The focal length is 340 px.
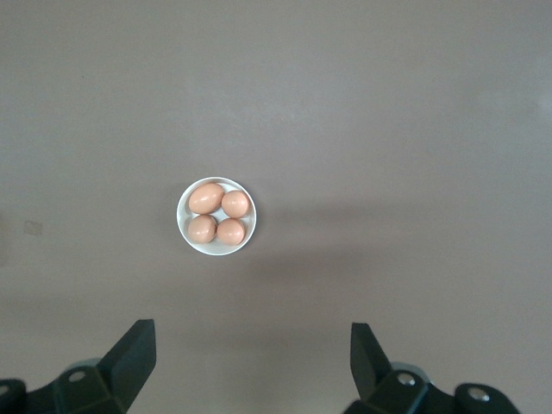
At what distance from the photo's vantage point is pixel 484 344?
58.3 cm

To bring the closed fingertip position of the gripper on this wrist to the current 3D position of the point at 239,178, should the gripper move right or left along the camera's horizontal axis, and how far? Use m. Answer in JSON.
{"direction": "left", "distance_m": 0.052}

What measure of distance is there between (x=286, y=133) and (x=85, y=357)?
1.731 feet

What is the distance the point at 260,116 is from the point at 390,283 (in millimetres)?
351

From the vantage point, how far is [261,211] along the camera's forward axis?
1.798ft

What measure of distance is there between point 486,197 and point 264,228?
368mm

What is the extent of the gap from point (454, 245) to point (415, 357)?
21.1 centimetres

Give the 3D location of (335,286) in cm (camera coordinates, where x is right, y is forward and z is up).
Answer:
(9.8, 56.8, -13.3)

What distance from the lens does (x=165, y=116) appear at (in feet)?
1.72

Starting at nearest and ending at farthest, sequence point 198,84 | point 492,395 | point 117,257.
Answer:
point 492,395 → point 198,84 → point 117,257

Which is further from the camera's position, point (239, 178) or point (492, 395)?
point (239, 178)

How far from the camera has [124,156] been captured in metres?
0.53

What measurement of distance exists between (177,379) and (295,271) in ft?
0.96

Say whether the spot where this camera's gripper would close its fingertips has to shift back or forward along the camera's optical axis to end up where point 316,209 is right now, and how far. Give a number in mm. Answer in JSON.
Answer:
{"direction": "forward", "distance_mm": 383}

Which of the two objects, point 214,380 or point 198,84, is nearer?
point 198,84

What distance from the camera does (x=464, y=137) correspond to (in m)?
0.53

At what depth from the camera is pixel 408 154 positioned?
533 millimetres

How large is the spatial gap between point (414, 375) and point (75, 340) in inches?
25.59

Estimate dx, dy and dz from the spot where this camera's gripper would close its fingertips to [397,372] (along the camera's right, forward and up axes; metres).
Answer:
(0.050, -0.055, 0.006)

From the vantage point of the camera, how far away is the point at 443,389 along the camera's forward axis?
0.59 metres

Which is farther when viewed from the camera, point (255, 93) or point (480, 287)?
point (480, 287)

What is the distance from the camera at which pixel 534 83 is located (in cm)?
51.6

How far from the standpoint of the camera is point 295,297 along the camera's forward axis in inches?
22.47

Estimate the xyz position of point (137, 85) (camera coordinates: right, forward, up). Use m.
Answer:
(-0.219, 0.517, 0.191)

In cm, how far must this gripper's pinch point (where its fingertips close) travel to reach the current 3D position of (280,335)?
44.9

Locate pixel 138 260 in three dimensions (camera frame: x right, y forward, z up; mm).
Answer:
(-236, 561, -89)

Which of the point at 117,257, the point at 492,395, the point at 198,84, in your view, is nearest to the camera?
the point at 492,395
